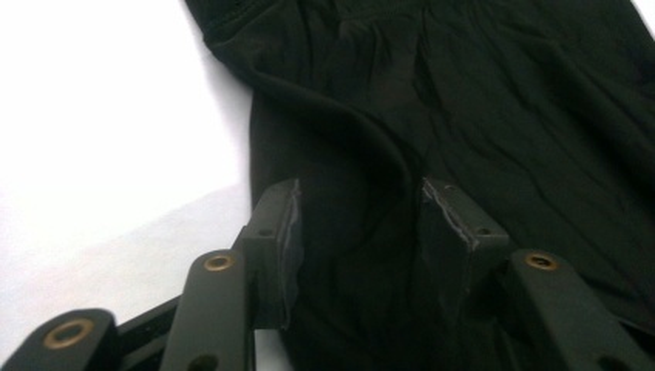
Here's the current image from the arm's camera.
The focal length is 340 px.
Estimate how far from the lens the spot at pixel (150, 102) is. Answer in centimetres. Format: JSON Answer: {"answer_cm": 12.7}
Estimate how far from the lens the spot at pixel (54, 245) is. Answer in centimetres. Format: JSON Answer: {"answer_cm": 9.7}
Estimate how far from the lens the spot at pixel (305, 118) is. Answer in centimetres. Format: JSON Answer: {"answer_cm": 14.0}
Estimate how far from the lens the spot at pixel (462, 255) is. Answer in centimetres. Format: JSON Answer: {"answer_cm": 7.3}
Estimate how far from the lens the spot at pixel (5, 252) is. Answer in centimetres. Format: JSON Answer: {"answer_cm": 9.3}
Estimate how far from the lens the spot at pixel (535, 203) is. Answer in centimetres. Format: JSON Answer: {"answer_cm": 17.5}
